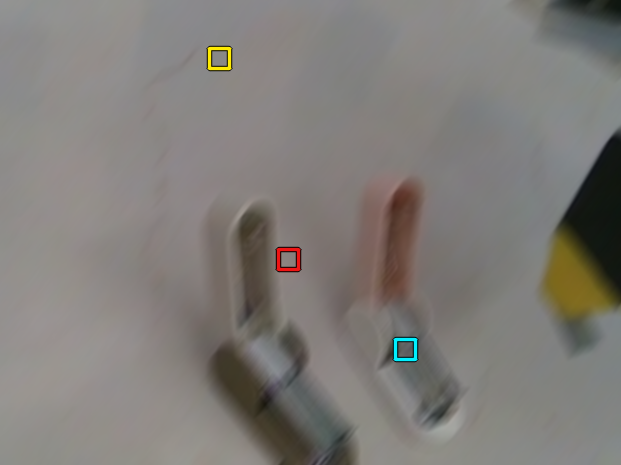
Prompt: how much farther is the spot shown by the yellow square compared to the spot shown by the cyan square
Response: That's about 15 cm.

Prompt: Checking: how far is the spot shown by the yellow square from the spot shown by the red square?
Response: About 17 cm, straight-line.

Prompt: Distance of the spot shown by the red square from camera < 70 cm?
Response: yep

